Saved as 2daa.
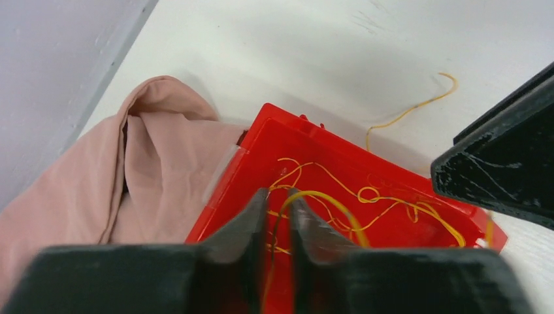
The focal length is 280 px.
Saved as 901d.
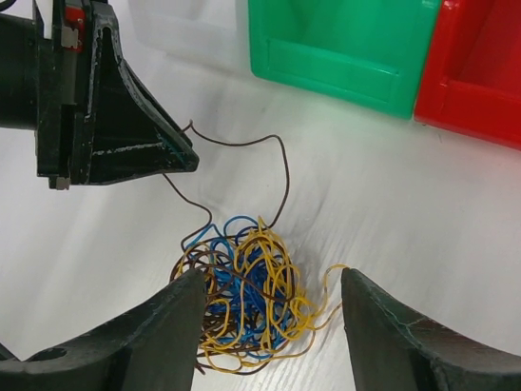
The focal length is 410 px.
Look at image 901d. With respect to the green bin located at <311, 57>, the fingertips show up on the left side of the frame.
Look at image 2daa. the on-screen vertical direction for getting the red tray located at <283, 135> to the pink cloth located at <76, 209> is down
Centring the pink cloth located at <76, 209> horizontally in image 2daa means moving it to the right.
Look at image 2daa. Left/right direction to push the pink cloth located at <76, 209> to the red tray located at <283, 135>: right.
